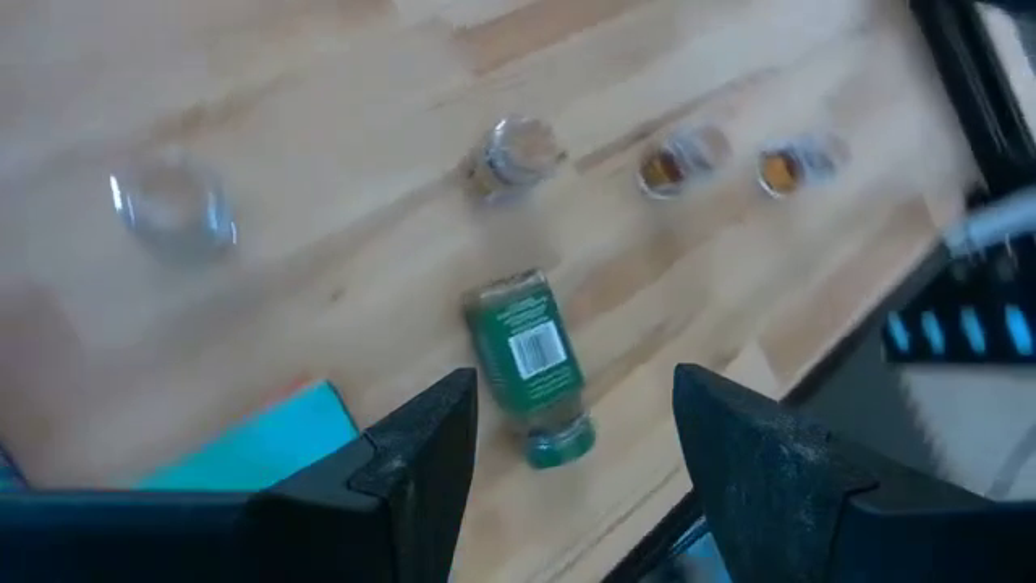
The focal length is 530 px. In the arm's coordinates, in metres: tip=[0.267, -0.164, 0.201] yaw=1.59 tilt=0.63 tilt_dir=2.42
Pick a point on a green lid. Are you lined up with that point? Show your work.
Green lid: pixel (552, 451)
Where the gripper would land if lowered straight down: (377, 365)
Offset right in the image ≈ 0.089 m
Offset up in the image ≈ -0.048 m
Image right, in the arm's axes = (cos(yaw), sin(yaw)) = (cos(1.59), sin(1.59)) = (-0.019, 1.000)
Image up, in the arm's axes = (-sin(yaw), cos(yaw)) = (-1.000, -0.019)
Move = offset right × image right + offset up × image up = 0.089 × (-0.019, 1.000) + (-0.048) × (-1.000, -0.019) = (0.046, 0.090) m
New position = tip + move = (0.267, -0.164) + (0.046, 0.090) = (0.313, -0.074) m
Length of the move = √(0.046² + 0.090²) = 0.101 m
Lined up (within 0.02 m)? 0.101 ≥ 0.02, so no
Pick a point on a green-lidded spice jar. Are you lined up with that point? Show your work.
Green-lidded spice jar: pixel (523, 345)
Where the gripper would land if lowered straight down: (377, 365)
Offset right in the image ≈ 0.068 m
Offset up in the image ≈ 0.011 m
Image right, in the arm's axes = (cos(yaw), sin(yaw)) = (cos(1.59), sin(1.59)) = (-0.019, 1.000)
Image up, in the arm's axes = (-sin(yaw), cos(yaw)) = (-1.000, -0.019)
Move = offset right × image right + offset up × image up = 0.068 × (-0.019, 1.000) + 0.011 × (-1.000, -0.019) = (-0.012, 0.068) m
New position = tip + move = (0.267, -0.164) + (-0.012, 0.068) = (0.255, -0.096) m
Length of the move = √((-0.012)² + 0.068²) = 0.069 m
Lined up (within 0.02 m)? 0.069 ≥ 0.02, so no
